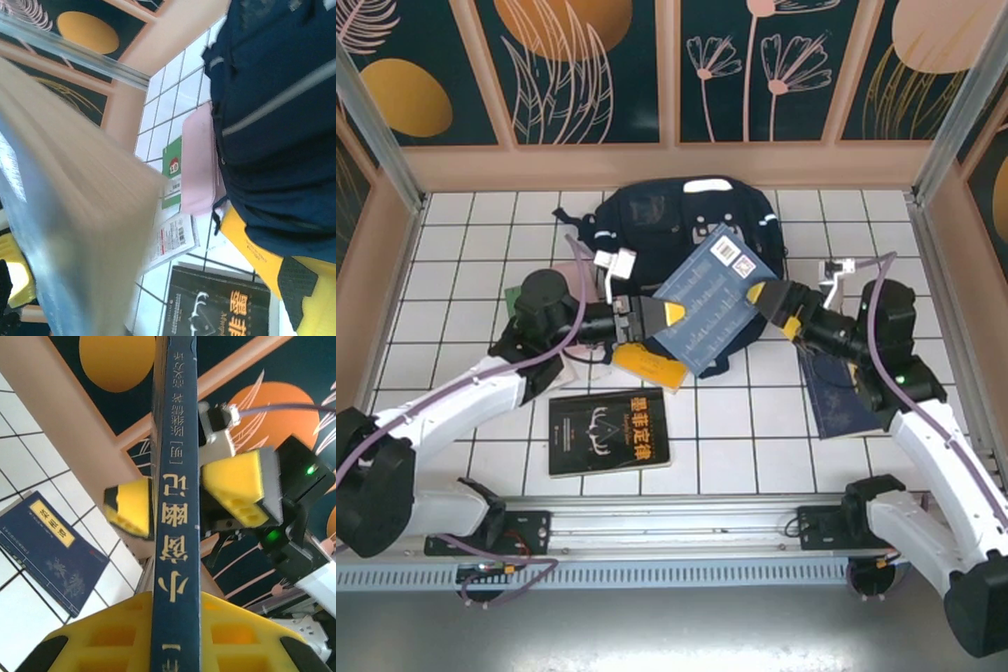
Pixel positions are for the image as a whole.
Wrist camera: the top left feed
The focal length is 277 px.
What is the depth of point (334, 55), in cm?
23.7
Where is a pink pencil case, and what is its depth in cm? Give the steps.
Location: (199, 168)
Opposite edges: (203, 104), (203, 214)
Size in the image = 214 - 104 = 110 px
Physical size ≈ 20.4 cm
Depth = focal length × physical size / size in the image = 277 × 20.4 / 110 = 51.4 cm
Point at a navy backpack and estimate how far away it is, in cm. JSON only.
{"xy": [292, 105], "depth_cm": 26.5}
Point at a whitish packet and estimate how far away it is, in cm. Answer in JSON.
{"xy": [174, 238], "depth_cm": 52.6}
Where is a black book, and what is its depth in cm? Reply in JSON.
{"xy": [215, 308], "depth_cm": 38.2}
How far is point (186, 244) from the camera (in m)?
0.491
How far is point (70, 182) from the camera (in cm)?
6.3
